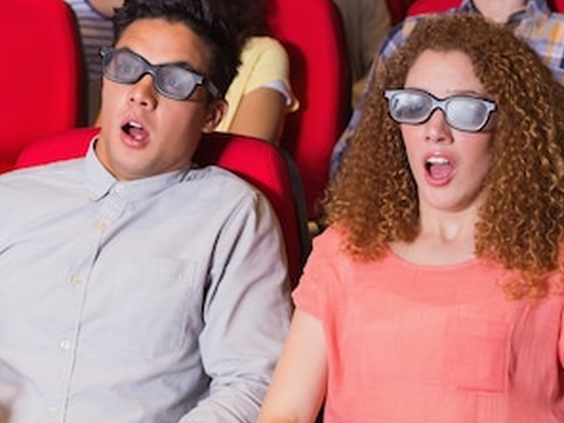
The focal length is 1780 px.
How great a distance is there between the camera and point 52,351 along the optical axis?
2.33 meters

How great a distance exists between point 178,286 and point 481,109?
48cm

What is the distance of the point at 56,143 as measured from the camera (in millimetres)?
2594

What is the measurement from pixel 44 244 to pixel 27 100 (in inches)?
47.7

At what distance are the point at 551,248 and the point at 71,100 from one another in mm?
1626

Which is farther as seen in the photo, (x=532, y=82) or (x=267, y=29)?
(x=267, y=29)

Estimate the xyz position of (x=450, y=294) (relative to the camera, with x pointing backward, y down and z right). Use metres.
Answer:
(-2.10, 0.10, 0.20)

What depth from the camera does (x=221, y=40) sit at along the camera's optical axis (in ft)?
8.13

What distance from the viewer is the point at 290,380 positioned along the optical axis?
216 cm

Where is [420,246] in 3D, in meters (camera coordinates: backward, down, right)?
(-2.17, 0.04, 0.17)

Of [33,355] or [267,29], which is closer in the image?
[33,355]

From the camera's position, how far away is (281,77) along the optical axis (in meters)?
3.45

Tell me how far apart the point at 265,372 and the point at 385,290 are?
231 mm

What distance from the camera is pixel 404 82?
2.20 meters

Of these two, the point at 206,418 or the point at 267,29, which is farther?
the point at 267,29

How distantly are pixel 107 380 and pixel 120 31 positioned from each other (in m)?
0.52

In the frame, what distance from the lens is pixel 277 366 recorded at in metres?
2.19

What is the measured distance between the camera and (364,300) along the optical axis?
2.13 meters

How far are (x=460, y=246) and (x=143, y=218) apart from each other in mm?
464

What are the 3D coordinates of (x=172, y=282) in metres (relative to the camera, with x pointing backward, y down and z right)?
(-2.32, 0.09, -0.14)

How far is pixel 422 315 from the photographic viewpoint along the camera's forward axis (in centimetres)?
209
